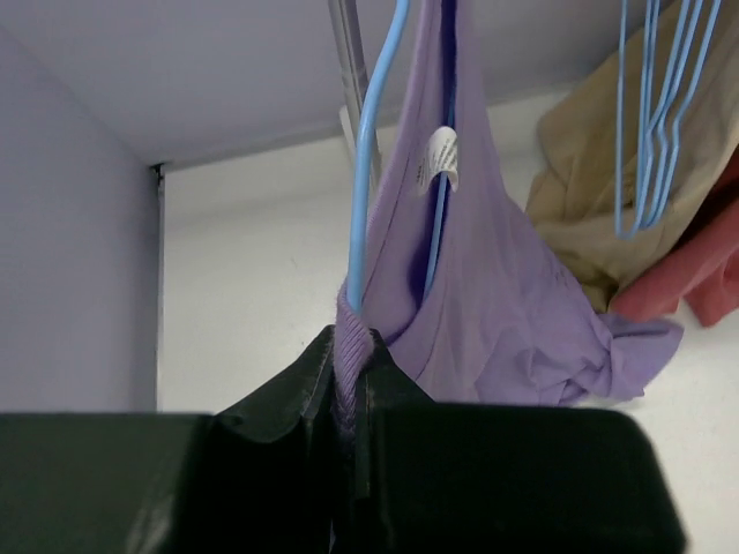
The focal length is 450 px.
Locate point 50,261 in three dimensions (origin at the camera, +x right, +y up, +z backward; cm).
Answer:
(-34.6, 2.5, -49.0)

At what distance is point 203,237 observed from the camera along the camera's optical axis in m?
0.668

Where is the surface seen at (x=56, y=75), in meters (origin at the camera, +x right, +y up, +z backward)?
(-0.382, 0.258, -0.552)

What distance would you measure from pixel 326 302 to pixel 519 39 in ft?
1.449

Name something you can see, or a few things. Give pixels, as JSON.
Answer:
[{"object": "hanger", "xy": [367, 173]}]

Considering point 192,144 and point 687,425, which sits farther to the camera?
point 192,144

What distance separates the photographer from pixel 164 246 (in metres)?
0.673

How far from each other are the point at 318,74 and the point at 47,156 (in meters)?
0.347

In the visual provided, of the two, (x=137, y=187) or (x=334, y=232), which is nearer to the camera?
(x=334, y=232)

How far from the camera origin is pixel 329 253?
62.8 centimetres

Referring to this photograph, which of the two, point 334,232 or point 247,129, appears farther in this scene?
point 247,129

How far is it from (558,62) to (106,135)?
66.0cm

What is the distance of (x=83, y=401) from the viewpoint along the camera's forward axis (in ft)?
1.644

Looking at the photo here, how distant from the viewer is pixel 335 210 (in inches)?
25.62

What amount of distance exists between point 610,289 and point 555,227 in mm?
103

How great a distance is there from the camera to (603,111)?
598mm

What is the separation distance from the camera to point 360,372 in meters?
0.100

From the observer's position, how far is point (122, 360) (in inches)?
22.91
